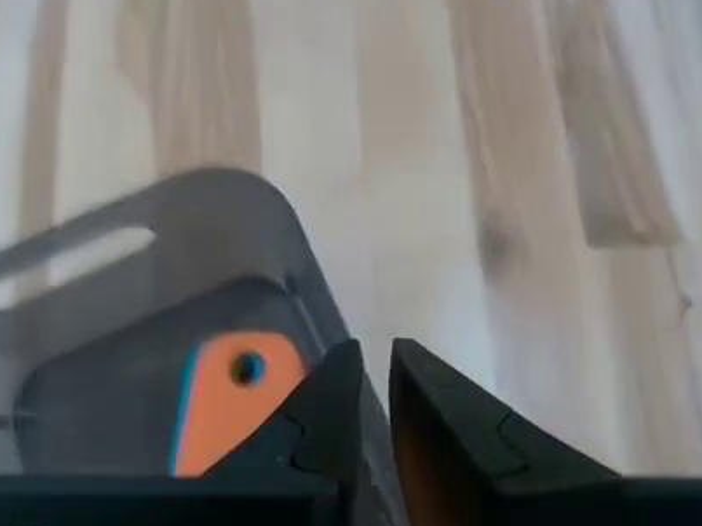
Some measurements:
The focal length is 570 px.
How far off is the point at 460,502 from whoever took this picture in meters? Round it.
0.07
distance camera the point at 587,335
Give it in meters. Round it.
0.22
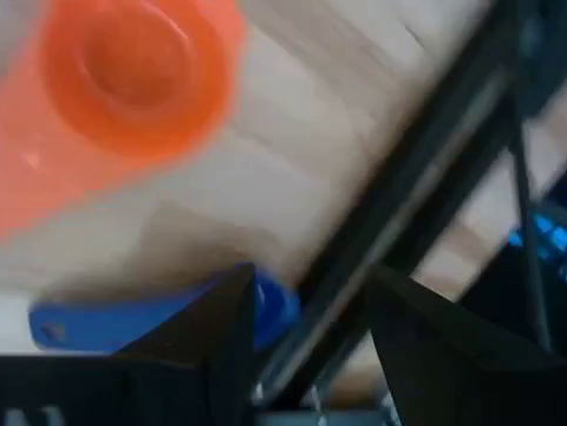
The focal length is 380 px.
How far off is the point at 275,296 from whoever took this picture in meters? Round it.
0.22
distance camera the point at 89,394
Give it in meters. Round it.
0.03
